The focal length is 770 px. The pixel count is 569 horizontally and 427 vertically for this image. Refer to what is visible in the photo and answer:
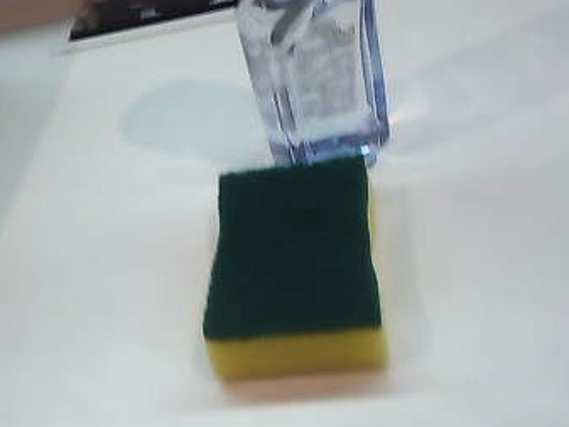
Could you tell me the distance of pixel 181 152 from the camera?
1.438 ft

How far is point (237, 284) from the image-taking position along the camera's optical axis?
0.31 m

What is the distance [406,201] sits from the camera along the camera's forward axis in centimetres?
37.1

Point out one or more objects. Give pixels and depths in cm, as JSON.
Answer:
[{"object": "sponge", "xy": [296, 269], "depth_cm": 31.4}]

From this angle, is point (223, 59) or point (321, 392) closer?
point (321, 392)

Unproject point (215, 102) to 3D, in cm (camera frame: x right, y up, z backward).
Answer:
(-4.2, 6.8, -46.9)

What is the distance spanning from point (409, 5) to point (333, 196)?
0.689 feet

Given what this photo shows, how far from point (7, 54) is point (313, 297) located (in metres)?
0.39

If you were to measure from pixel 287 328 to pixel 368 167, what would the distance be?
0.419ft

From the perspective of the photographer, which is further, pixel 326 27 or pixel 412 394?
pixel 326 27

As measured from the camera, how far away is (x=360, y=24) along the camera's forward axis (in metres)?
0.35

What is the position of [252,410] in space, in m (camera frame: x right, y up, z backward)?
(-0.013, -0.078, -0.301)

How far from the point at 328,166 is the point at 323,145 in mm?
31

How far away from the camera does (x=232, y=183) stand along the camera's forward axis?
35.9 centimetres

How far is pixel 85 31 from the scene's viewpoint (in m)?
0.58

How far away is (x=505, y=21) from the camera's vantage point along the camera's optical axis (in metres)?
0.47

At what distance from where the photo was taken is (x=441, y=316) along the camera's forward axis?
31.8cm

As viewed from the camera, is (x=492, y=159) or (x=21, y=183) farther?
(x=21, y=183)
